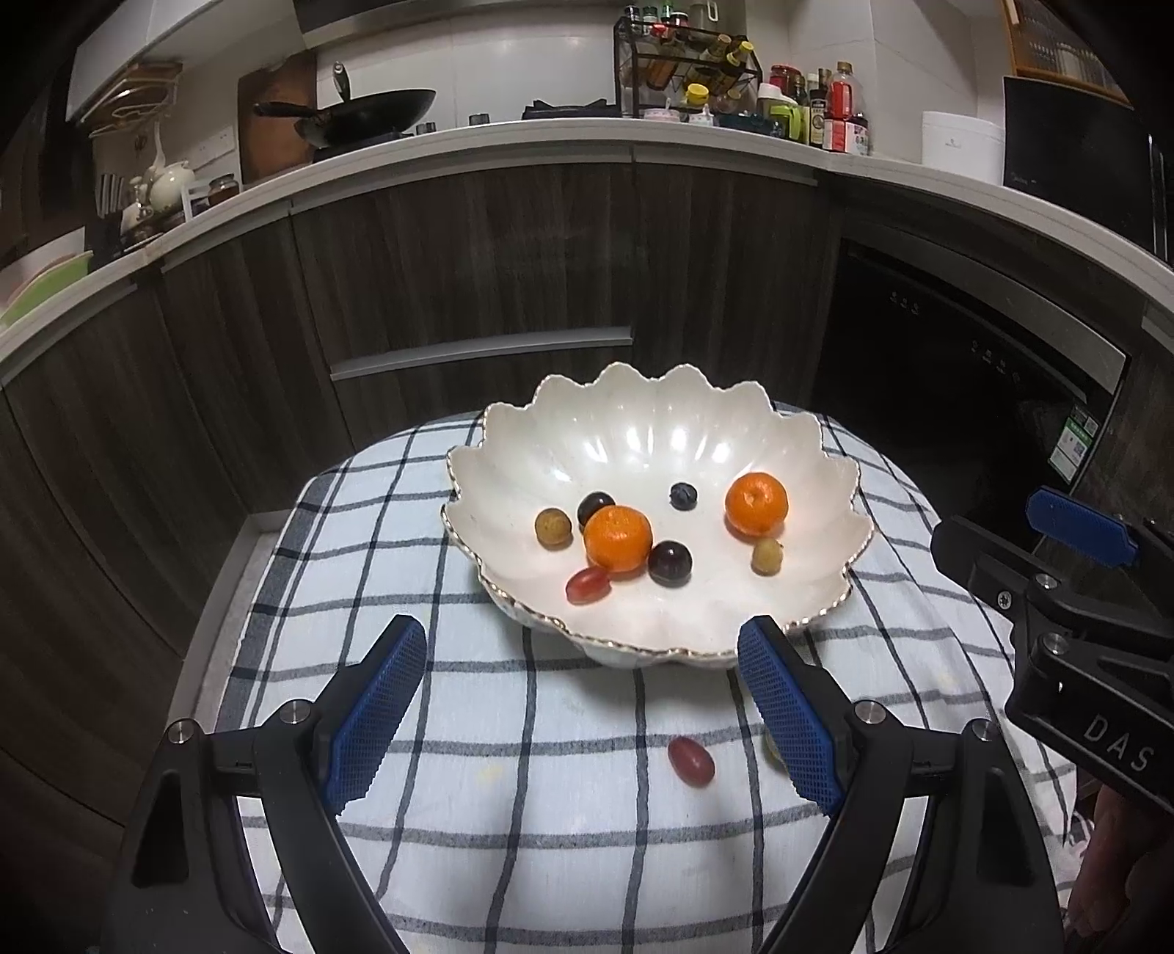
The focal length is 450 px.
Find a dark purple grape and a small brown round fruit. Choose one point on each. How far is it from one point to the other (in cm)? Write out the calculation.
Dark purple grape: pixel (670, 561), depth ≈ 27.5 cm
Small brown round fruit: pixel (552, 525), depth ≈ 30.1 cm
Gap across the image ≈ 7.8 cm
Depth gap = 30.1 − 27.5 = 2.6 cm
Straight-line distance = √(gap across the image² + depth gap²) = √(7.8² + 2.6²) = 8.2 cm
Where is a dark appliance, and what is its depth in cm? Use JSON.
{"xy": [923, 332], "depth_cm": 49.8}
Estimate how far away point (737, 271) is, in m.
0.713
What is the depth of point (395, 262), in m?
0.636
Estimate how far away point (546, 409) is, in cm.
36.8
